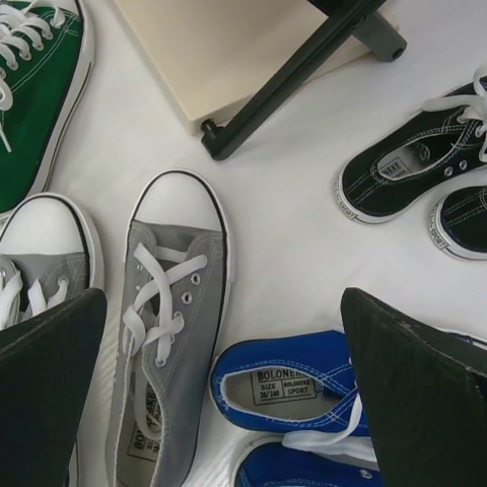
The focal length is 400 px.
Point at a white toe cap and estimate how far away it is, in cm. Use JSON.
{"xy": [177, 198], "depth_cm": 31.7}
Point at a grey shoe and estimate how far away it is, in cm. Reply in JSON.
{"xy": [177, 258], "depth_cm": 29.6}
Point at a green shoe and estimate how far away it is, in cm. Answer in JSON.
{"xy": [5, 161], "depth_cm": 30.5}
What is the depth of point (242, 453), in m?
0.29
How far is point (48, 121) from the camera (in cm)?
34.2
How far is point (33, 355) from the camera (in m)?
0.10
